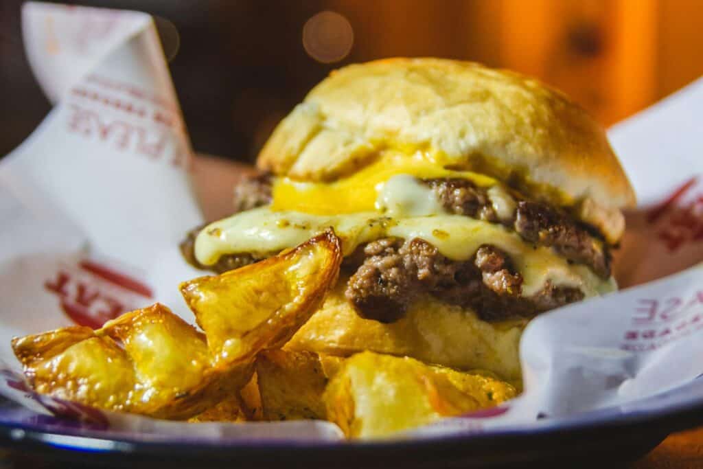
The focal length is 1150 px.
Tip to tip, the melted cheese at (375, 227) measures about 0.11 m.
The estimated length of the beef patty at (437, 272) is 0.12 m.
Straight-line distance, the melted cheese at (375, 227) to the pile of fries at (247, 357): 0.06 m.
